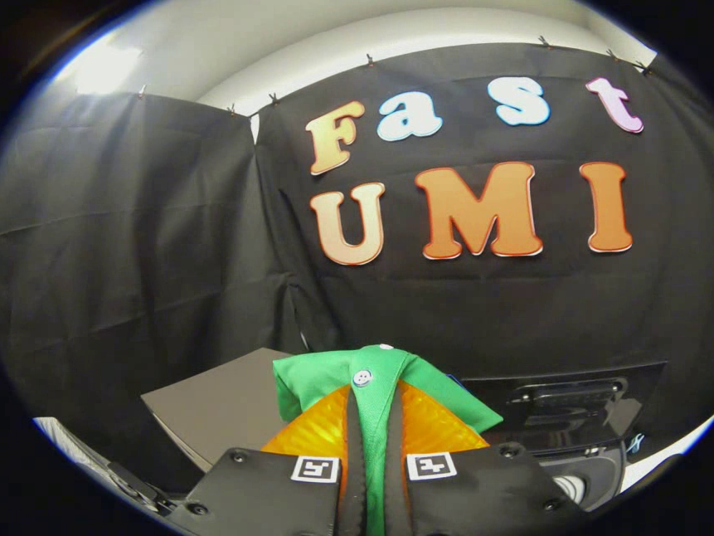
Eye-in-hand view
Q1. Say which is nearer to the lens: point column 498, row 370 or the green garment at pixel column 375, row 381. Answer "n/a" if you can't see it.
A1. the green garment at pixel column 375, row 381

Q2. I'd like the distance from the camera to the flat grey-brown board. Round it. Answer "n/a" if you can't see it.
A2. 36cm

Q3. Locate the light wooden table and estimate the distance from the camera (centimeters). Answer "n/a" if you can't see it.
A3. n/a

